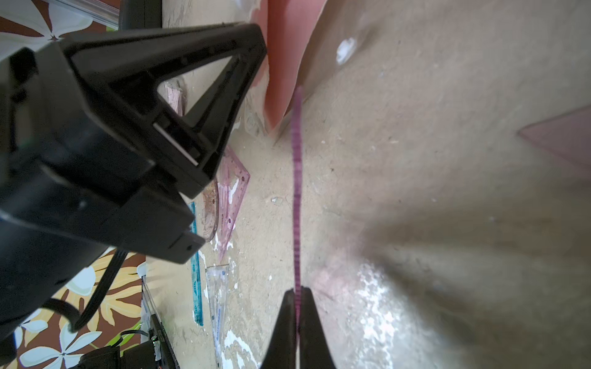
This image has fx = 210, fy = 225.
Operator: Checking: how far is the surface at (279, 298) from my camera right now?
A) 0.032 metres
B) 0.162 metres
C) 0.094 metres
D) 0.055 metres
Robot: B
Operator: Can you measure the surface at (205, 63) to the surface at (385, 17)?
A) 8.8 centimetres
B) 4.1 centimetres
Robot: A
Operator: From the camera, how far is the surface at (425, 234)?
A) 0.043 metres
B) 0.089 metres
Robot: B
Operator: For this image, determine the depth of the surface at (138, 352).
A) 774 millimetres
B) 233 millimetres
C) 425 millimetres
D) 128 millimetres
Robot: C
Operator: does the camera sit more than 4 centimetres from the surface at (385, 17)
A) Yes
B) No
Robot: A
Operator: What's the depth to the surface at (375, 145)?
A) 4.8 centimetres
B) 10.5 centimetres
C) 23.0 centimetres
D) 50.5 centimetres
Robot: B
